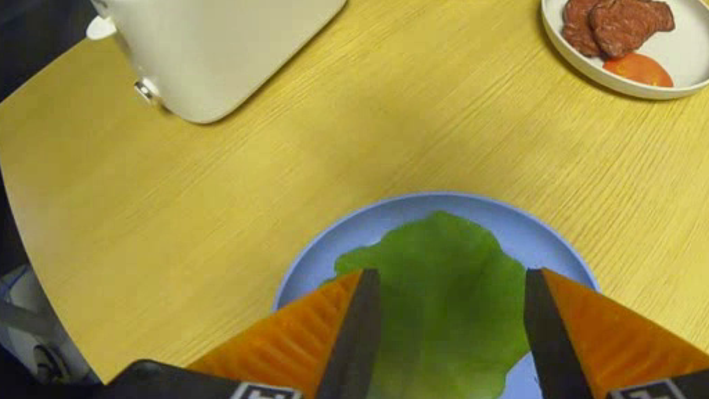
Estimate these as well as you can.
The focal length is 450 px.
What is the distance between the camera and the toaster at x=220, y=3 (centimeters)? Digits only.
29.8
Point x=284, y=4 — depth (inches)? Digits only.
13.7
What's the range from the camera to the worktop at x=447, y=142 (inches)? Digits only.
13.3
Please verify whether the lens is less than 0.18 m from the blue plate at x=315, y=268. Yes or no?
No.
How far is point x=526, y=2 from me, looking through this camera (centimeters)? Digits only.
39.7
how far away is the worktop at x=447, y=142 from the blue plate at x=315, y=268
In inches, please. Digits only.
5.9
